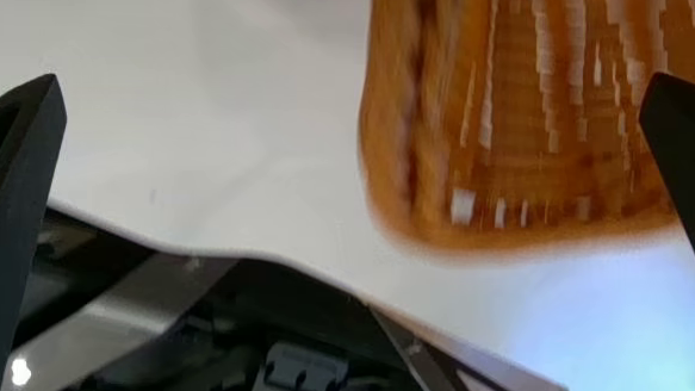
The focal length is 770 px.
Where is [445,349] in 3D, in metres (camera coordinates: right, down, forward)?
(0.055, 0.087, 0.453)

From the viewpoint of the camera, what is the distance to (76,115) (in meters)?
0.247

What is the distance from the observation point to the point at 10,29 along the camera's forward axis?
0.214m

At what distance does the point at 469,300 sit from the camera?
409mm

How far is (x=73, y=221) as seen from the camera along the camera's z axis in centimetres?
31.3

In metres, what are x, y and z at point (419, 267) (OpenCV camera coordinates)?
(0.033, 0.033, 0.371)

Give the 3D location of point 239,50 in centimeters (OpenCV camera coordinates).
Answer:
(-3.4, -4.6, 23.7)

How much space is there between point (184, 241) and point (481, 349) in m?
0.215

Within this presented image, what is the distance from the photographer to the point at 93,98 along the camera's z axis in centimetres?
24.2

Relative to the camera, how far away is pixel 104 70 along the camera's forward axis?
0.766 ft

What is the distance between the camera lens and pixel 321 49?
243mm

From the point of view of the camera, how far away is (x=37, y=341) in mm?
393

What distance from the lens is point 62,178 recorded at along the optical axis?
10.73 inches
